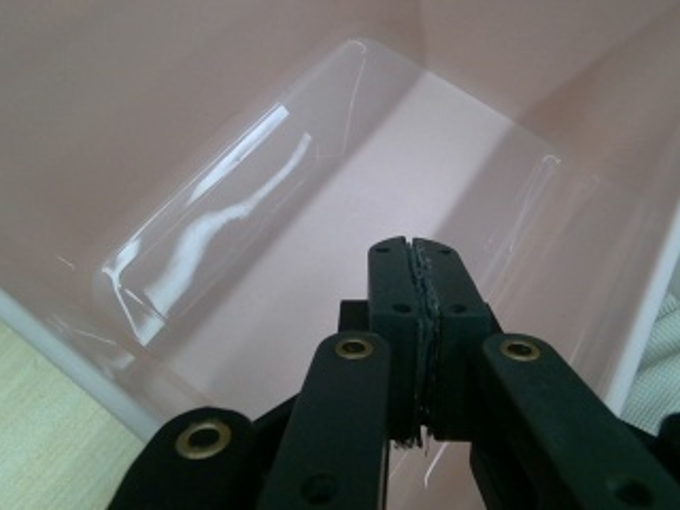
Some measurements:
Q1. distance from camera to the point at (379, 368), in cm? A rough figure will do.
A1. Around 7 cm.

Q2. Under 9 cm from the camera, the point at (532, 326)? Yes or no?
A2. No.

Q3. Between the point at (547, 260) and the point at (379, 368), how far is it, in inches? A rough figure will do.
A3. Around 7 in.

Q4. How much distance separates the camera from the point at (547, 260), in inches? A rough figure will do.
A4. Around 8 in.

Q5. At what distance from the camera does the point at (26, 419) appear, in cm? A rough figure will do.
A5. Around 18 cm.

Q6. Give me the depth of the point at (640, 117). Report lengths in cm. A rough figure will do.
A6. Around 19 cm.

